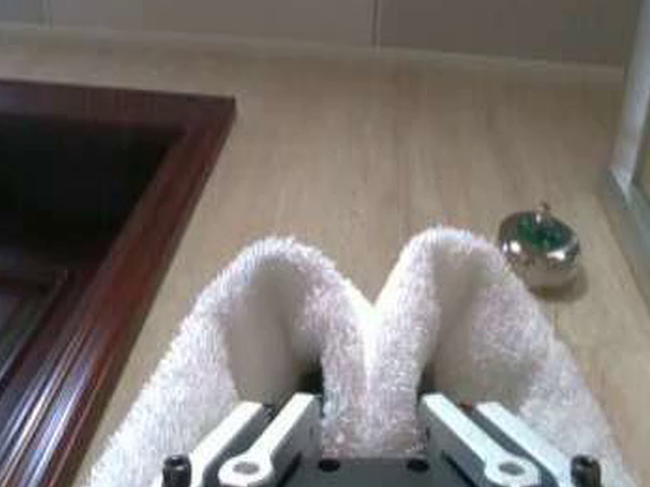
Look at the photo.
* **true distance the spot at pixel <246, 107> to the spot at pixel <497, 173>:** 0.39 metres
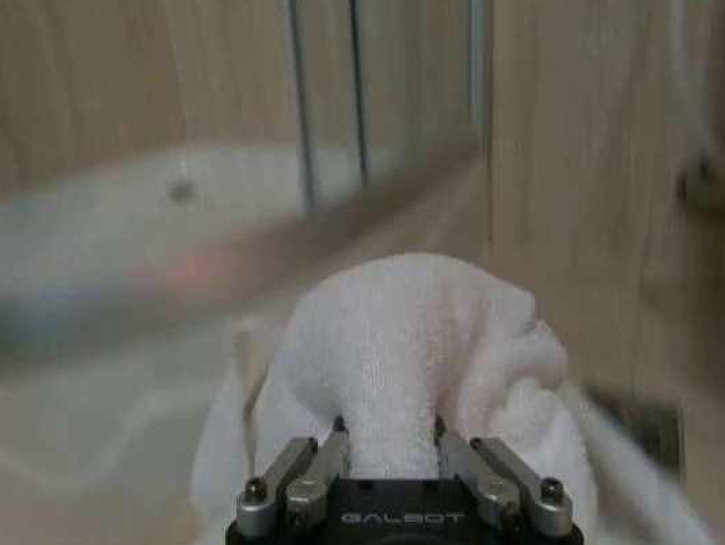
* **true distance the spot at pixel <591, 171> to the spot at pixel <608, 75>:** 0.12 metres
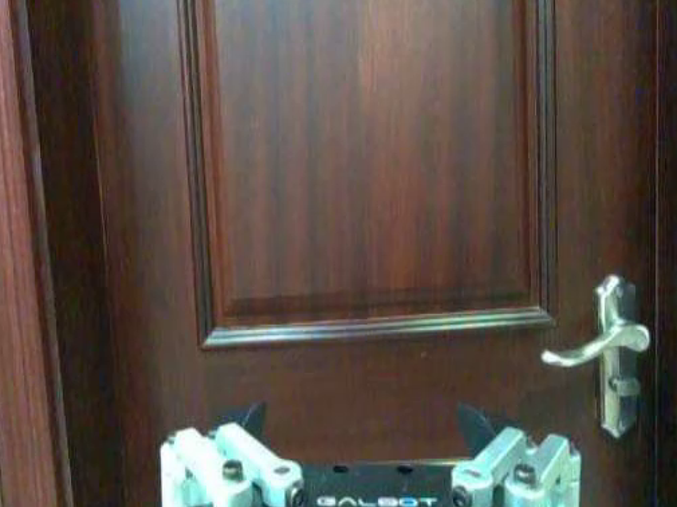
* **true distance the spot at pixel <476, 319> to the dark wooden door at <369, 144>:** 0.21 metres
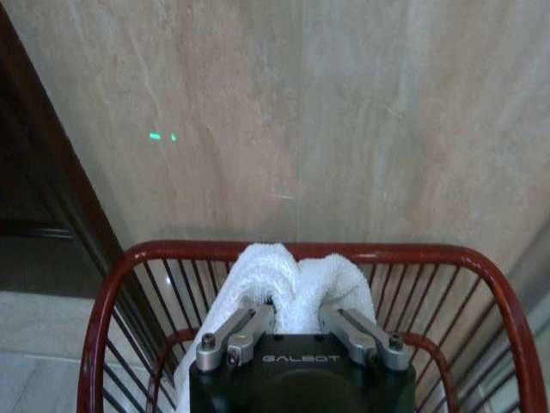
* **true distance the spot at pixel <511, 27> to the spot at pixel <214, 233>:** 0.29 metres
